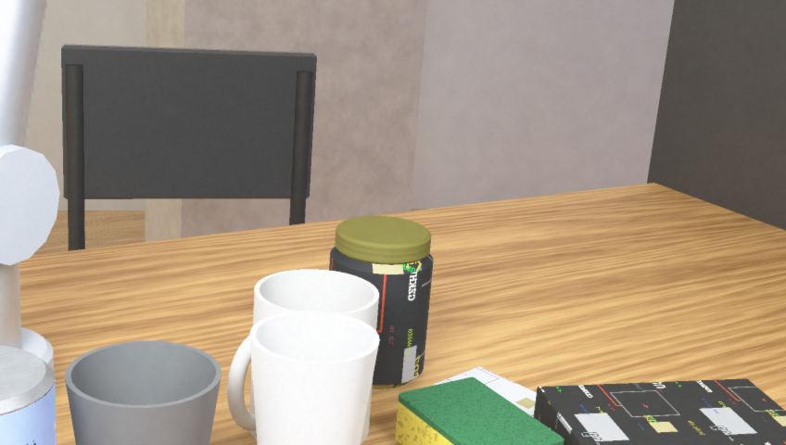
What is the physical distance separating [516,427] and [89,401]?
0.857 ft

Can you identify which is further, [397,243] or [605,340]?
[605,340]

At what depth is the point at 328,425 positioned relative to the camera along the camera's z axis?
57.3 centimetres

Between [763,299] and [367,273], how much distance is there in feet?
1.479

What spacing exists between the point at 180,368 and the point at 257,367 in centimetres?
5.2

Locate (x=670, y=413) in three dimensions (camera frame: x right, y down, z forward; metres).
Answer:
(0.178, 0.122, 0.697)

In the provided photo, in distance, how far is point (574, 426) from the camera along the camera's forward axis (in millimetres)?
669

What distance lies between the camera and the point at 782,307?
0.994 m

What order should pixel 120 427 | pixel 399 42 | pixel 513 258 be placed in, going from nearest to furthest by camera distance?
pixel 120 427, pixel 513 258, pixel 399 42

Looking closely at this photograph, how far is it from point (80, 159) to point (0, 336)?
1.167 meters

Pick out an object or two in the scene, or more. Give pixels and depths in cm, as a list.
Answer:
- jar (399, 285): 74.5 cm

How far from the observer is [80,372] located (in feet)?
1.879

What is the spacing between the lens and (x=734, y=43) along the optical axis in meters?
1.265

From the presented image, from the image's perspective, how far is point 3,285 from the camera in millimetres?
678

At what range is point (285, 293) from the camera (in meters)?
0.717

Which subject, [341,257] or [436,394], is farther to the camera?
[341,257]

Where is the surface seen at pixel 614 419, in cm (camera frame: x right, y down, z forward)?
(13.9, 12.4, 68.3)

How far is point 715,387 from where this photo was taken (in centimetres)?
74.0
